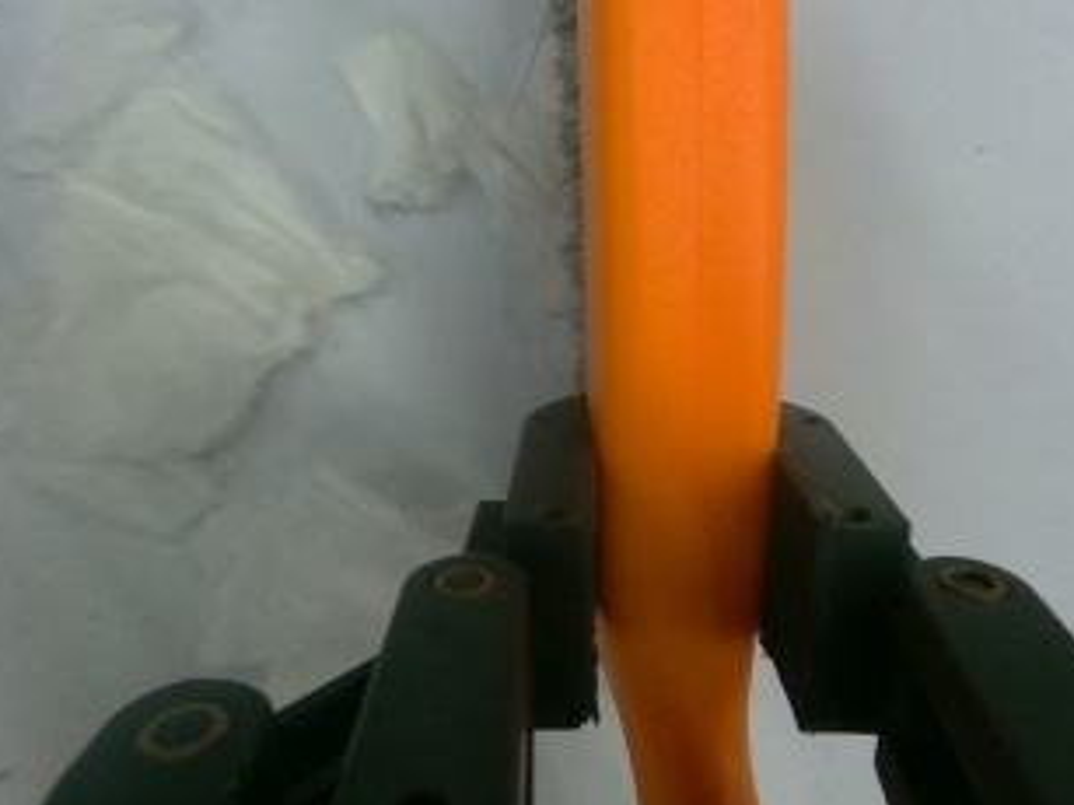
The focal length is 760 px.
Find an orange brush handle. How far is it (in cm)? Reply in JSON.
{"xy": [680, 57], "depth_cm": 8.0}
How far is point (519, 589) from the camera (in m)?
0.070
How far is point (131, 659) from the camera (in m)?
0.144
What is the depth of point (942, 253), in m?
0.179
